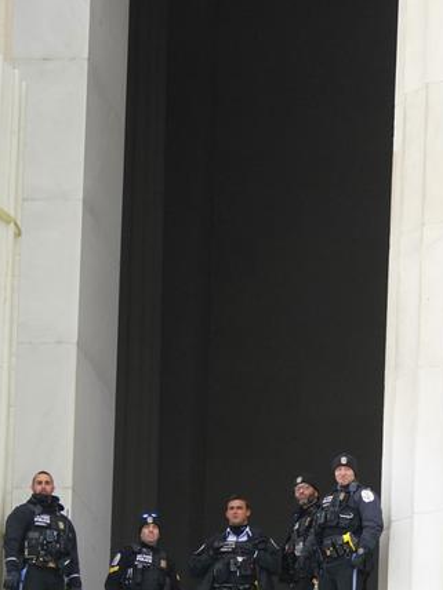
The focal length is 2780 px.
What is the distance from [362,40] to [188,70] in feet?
9.06

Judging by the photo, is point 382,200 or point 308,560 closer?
point 308,560

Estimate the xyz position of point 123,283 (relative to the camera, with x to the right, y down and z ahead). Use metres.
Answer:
(-1.26, -0.15, 35.80)

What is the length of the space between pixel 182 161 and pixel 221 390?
130 inches

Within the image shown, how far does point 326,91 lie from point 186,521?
7.18 metres

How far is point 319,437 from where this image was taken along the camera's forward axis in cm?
3922

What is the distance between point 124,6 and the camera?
28.5 metres

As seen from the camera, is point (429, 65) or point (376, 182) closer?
point (429, 65)

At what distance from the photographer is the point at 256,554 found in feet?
78.6

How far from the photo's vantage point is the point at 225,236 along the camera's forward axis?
40.4 meters

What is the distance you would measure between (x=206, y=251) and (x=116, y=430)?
576 cm

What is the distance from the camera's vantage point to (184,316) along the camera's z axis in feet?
127

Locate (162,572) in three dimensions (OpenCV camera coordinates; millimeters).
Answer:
(-527, 2468, 24628)

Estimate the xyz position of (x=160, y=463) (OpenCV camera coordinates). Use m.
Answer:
(-0.82, 2.29, 37.60)

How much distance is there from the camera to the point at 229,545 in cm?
2400

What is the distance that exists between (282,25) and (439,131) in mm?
17656

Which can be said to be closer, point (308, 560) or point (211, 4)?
point (308, 560)

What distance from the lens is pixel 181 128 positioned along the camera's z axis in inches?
1567

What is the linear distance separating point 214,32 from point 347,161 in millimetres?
2710

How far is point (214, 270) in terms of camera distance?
40261mm

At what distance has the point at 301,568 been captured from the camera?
23605 mm
